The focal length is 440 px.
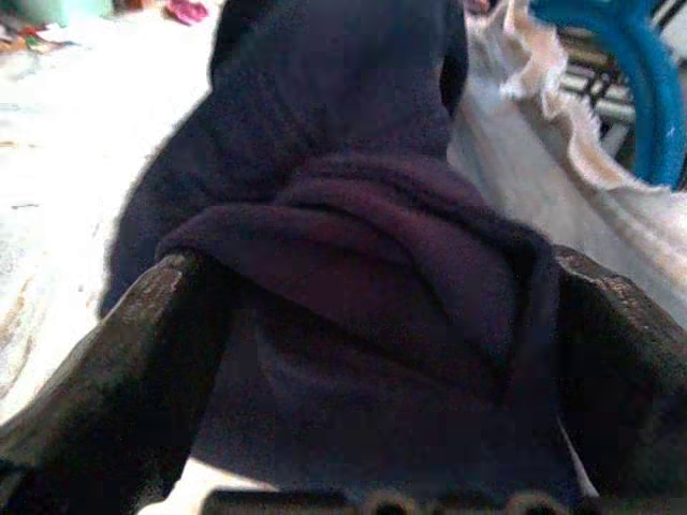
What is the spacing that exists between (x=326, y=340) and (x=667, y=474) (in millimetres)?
56

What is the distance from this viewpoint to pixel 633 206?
0.099 metres

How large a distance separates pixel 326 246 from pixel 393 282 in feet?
0.047

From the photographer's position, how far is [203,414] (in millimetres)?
83

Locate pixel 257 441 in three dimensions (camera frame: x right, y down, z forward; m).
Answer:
(-0.019, 0.041, 0.095)

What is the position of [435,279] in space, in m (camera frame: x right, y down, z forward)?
(0.016, 0.005, 0.076)

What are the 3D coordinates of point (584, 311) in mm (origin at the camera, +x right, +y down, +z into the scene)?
(40, 10, 73)

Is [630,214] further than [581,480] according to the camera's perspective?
Yes

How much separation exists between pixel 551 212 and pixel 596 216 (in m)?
0.012

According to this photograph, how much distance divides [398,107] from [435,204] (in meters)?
0.029

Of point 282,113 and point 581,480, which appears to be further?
point 282,113

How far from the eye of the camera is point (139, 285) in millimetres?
73

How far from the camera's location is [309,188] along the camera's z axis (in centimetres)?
8.6

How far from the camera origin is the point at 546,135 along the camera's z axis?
5.14 inches

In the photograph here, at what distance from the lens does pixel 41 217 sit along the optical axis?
40.69 inches

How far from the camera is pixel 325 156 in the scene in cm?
9.5

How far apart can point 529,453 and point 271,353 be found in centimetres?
5.1

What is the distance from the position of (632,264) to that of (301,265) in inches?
2.93

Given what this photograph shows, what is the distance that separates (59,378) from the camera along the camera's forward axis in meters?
0.058

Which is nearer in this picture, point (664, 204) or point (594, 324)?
point (594, 324)

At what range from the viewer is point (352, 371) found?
8.3 centimetres
